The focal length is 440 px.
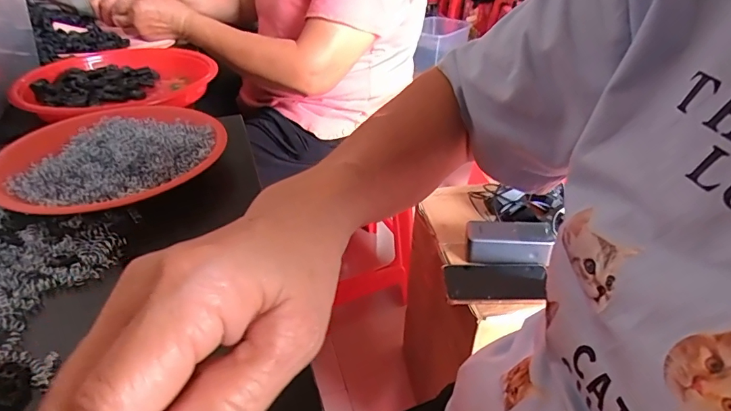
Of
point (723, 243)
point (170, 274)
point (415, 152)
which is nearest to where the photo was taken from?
point (170, 274)

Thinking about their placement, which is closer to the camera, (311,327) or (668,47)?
(311,327)

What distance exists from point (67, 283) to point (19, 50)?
0.634 metres

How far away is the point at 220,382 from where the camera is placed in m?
0.140

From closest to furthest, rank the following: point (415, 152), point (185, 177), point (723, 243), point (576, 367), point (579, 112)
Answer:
point (723, 243), point (576, 367), point (579, 112), point (415, 152), point (185, 177)

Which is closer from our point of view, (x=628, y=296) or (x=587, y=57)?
(x=628, y=296)

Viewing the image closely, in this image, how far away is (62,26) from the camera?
84.1 centimetres

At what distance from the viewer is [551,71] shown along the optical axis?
0.867 feet

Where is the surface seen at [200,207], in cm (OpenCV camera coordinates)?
(-14.3, 0.2, 38.5)

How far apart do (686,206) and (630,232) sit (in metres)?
0.025

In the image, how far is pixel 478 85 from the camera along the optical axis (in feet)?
1.015

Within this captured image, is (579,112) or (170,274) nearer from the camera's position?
(170,274)

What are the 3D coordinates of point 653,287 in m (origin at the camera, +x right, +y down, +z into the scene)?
(0.125, 0.036, 0.193)

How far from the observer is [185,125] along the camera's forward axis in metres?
0.458

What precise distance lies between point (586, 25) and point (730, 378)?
7.11 inches

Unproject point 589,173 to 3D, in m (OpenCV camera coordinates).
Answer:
(0.117, -0.017, 0.232)

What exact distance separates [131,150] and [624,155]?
37.8cm

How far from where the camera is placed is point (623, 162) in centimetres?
21.8

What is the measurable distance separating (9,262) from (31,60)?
58.5 centimetres

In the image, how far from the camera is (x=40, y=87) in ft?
1.904

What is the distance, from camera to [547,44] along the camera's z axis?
0.264 m

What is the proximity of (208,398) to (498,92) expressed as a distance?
251 millimetres

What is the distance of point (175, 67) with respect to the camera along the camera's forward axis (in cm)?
65.5
